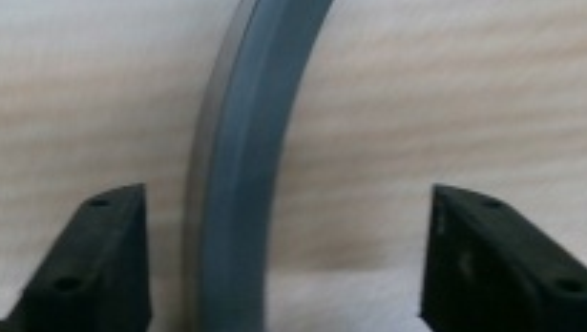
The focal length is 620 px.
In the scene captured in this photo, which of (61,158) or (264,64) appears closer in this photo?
(264,64)

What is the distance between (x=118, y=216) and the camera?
0.084m

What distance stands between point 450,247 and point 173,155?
2.12 inches

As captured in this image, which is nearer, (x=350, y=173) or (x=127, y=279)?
(x=127, y=279)

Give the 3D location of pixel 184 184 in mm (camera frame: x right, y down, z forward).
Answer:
(-21, 4, 117)

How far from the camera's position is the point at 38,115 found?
112 millimetres

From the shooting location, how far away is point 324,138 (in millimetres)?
122

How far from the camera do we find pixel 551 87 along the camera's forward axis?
13.1cm

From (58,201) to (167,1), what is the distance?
0.141ft

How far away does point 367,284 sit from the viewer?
0.124 meters

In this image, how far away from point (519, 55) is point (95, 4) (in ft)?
0.273

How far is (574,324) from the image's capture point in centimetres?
7.2

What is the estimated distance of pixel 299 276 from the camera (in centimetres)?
12.1

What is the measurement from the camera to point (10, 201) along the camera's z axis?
111mm

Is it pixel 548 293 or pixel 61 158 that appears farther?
pixel 61 158

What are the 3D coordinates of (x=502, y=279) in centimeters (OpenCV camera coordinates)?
(2.5, 1.4, 7.9)

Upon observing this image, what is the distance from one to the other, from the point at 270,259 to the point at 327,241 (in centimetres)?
1.2

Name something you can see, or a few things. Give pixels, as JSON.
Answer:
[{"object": "ring", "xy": [241, 259]}]
